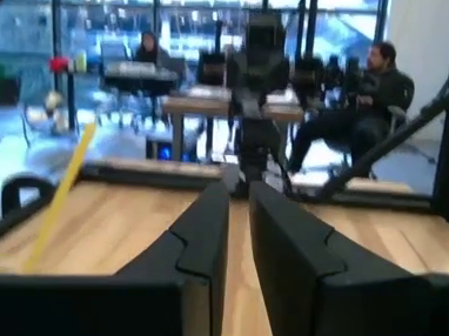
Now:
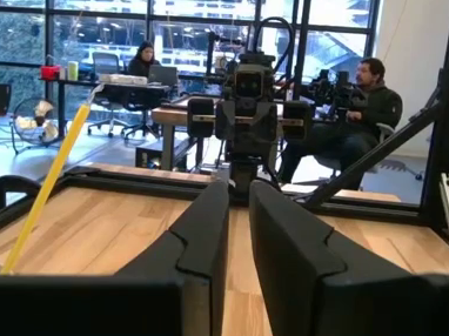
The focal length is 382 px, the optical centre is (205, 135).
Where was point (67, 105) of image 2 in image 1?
[77, 94]
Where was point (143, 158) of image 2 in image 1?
[154, 148]
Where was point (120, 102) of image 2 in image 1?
[129, 90]
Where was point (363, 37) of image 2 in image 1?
[374, 18]
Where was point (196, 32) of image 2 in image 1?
[204, 16]
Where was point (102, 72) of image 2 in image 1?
[111, 60]
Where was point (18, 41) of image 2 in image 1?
[25, 32]
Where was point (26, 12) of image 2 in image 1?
[33, 2]
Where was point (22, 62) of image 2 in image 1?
[31, 54]
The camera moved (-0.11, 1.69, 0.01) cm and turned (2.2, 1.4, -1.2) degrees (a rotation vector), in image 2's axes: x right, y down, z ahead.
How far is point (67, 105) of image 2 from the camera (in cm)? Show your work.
Match in image 1: (77, 94)
Lens distortion: small
Without the rotation = (77, 94) rotated by (-2.2, -1.4, 1.2) degrees = (68, 106)
Shift in x = 68 - 67 = 1 px, too small to triangulate
Depth by eye ≈ 412.7 cm
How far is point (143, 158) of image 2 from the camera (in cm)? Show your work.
Match in image 1: (154, 148)
Lens distortion: small
Without the rotation = (154, 148) rotated by (-2.2, -1.4, 1.2) degrees = (144, 162)
Shift in y = 162 - 158 = 4 px, too small to triangulate
Depth by eye ≈ 279.0 cm
